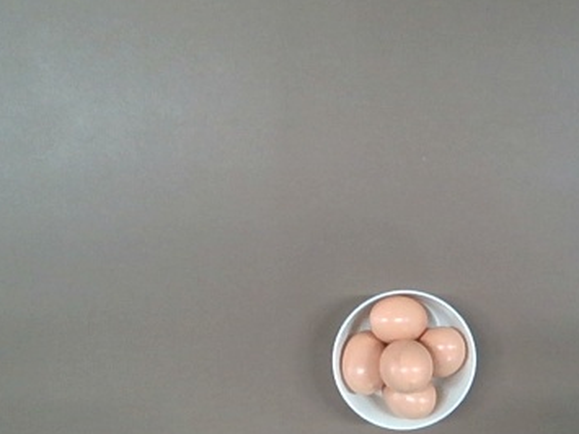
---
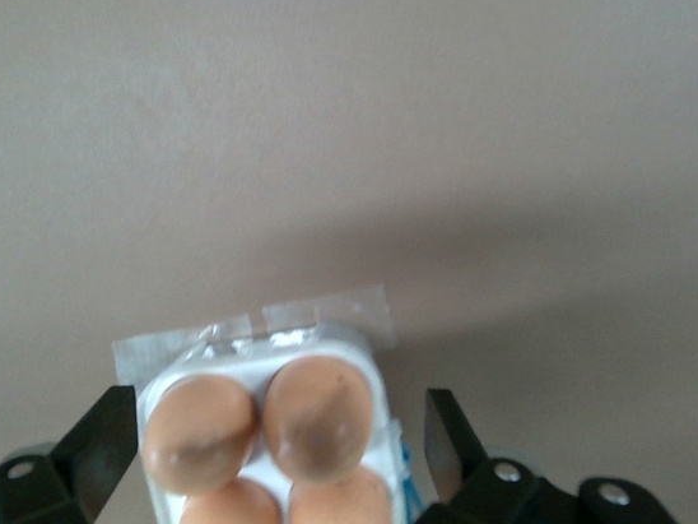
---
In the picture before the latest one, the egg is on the right.
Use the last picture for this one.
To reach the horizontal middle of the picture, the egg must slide right.
